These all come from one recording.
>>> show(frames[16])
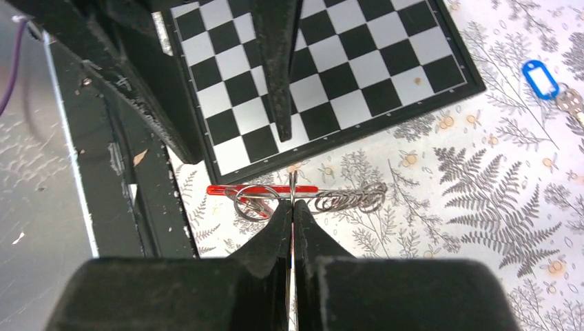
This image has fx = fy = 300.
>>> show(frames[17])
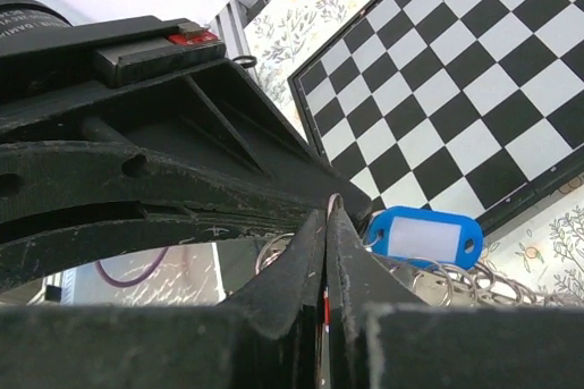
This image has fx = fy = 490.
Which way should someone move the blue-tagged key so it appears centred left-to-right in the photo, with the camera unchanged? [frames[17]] left
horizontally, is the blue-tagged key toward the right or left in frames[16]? right
